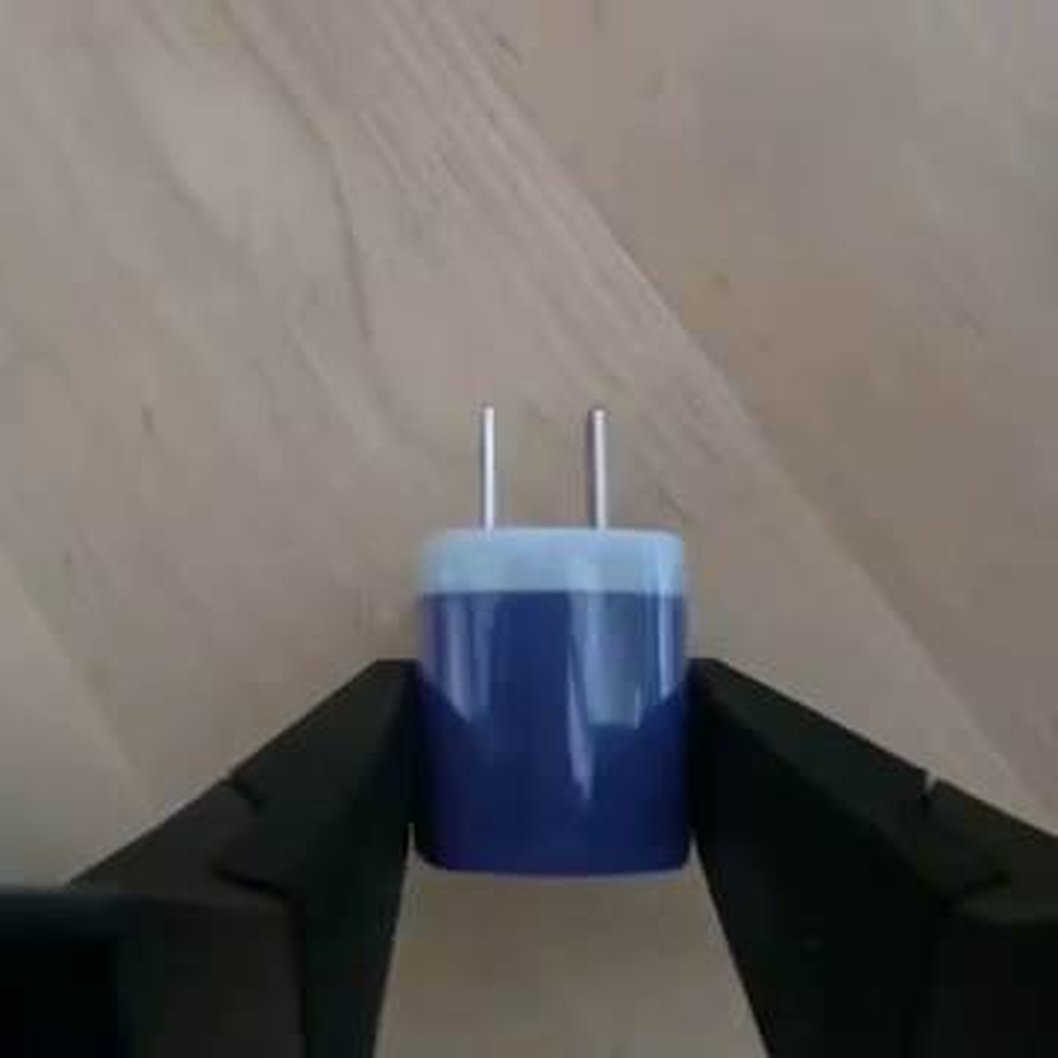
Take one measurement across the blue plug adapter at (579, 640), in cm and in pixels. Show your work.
Physical size: about 2.7 cm
Opposite edges: (424, 640), (686, 640)
Apparent size = 686 - 424 = 262 px
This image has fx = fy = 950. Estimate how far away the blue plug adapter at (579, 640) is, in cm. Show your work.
Distance from the camera = focal length * physical size / apparent size = 950 * 2.7 / 262 = 9.8 cm
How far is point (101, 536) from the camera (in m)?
0.126
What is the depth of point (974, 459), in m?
0.134
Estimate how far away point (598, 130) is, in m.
0.140
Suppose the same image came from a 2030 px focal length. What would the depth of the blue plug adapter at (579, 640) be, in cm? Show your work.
Distance from the camera = focal length * physical size / apparent size = 2030 * 2.7 / 262 = 20.9 cm
